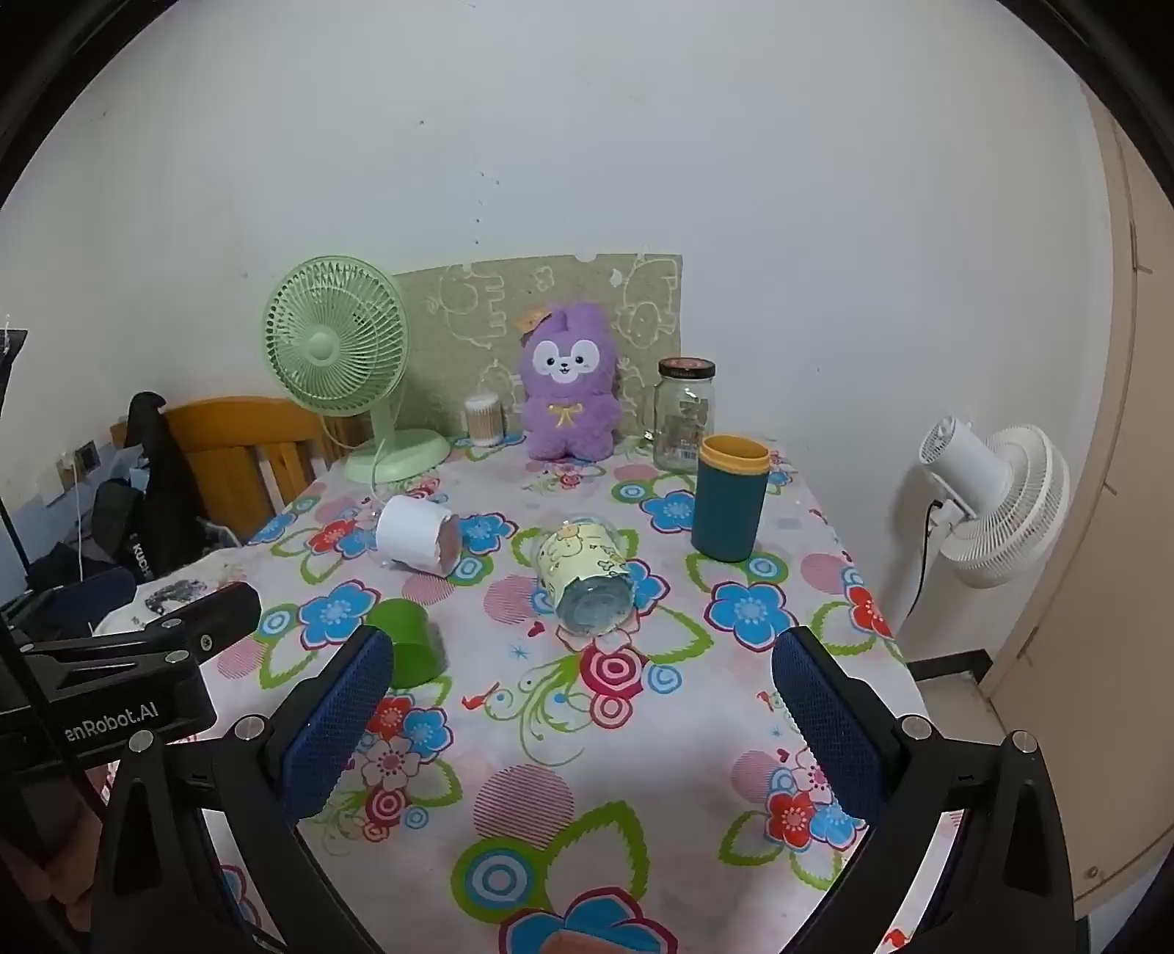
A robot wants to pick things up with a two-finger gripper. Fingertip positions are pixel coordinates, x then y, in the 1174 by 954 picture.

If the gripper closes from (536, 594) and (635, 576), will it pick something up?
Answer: Yes

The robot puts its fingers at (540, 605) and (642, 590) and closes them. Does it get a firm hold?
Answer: Yes

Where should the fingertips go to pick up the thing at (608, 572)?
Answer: [[528, 589], [638, 568]]

